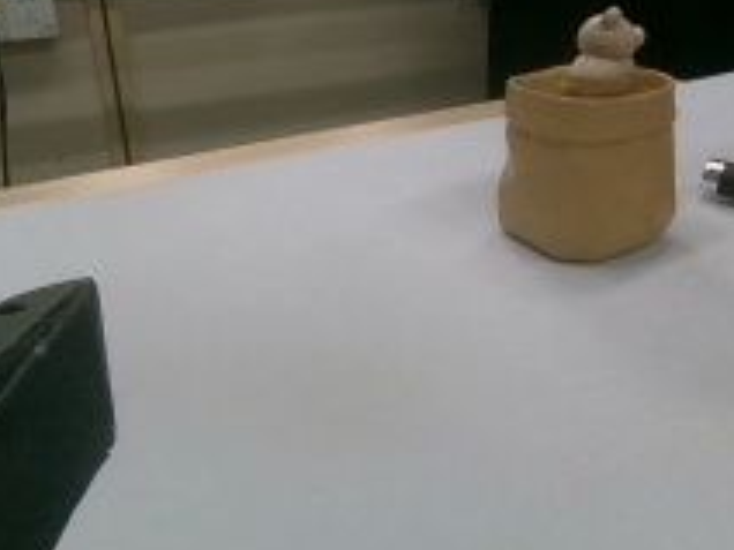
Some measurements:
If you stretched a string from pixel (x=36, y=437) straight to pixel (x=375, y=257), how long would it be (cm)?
28.4 cm
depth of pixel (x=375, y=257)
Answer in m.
0.356 m
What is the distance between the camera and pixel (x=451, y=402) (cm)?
25.7 cm
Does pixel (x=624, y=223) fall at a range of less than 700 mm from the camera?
yes
